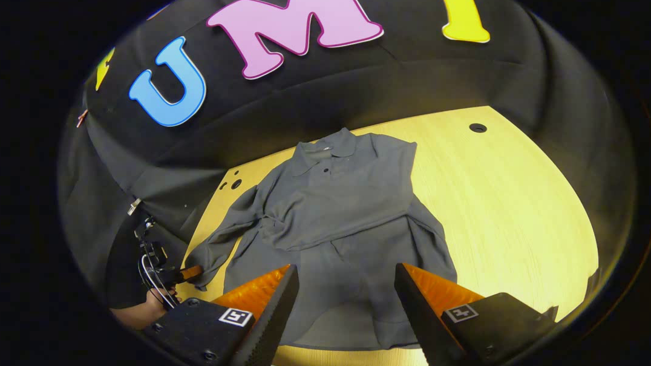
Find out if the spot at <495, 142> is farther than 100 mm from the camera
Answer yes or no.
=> Yes.
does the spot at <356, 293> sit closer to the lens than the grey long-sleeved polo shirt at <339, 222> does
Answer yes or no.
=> Yes.
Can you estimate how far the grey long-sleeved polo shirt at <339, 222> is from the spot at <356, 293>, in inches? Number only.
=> 6.0
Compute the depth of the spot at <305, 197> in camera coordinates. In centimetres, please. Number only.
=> 47.2
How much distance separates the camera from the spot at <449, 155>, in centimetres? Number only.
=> 39.2
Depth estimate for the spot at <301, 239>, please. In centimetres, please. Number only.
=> 36.9
